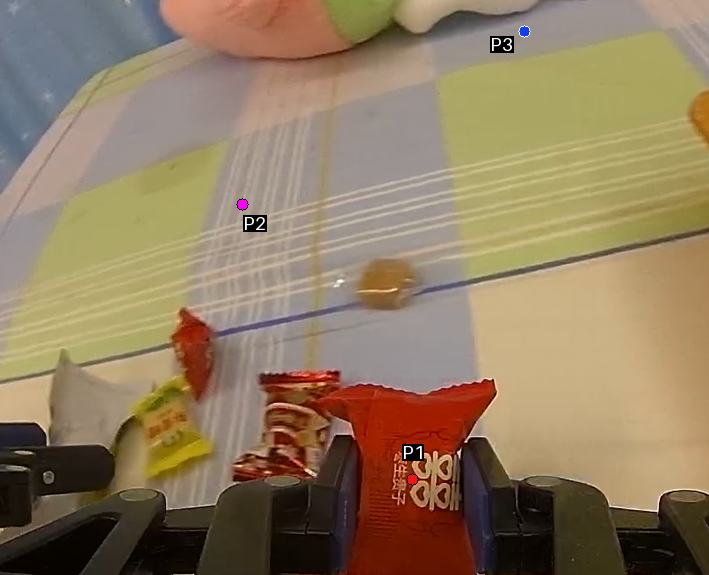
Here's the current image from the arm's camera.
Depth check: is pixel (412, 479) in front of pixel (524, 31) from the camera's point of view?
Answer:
yes
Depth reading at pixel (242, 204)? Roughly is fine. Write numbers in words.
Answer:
thirty-eight centimetres
